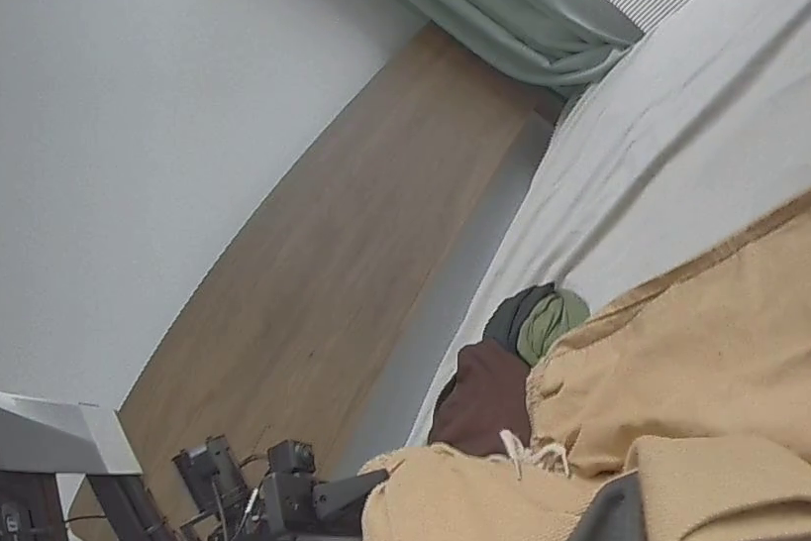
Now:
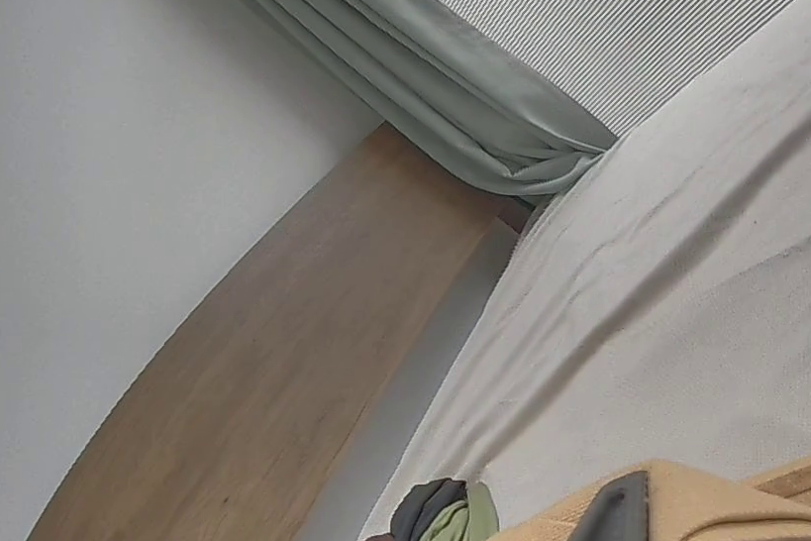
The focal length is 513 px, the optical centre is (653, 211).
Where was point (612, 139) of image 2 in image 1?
[641, 32]
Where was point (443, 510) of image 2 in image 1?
[538, 303]
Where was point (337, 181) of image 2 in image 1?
[392, 75]
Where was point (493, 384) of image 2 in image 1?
[559, 225]
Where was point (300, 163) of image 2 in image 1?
[354, 62]
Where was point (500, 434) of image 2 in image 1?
[577, 250]
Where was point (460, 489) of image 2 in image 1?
[550, 289]
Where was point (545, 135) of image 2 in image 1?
[580, 29]
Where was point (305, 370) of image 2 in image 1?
[377, 238]
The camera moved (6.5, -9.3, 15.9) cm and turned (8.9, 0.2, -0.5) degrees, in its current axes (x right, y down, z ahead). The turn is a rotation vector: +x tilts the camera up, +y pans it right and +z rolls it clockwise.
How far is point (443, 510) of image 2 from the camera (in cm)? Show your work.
In image 1: (538, 303)
Lens distortion: too large to triangulate
Depth: about 46.0 cm
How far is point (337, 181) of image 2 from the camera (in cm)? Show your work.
In image 1: (392, 75)
Lens distortion: too large to triangulate
Depth: about 108.5 cm
